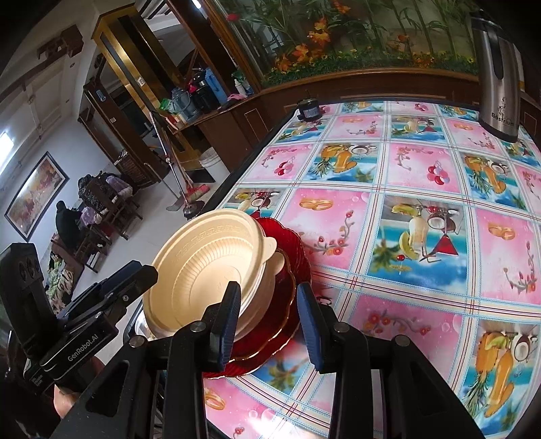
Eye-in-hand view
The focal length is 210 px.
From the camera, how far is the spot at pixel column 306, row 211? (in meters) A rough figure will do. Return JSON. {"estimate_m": 0.3}
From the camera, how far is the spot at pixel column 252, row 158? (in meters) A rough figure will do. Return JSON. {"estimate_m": 0.5}
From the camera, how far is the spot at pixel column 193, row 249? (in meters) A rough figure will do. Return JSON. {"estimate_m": 0.2}
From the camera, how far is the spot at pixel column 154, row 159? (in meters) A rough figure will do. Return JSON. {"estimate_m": 3.1}
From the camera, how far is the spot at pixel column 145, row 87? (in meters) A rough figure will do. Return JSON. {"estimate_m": 1.4}
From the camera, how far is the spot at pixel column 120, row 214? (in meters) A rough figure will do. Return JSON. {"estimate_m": 2.5}
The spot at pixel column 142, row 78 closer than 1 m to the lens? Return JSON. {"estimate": false}
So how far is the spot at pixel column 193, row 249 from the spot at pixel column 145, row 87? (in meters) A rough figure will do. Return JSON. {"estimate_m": 2.2}
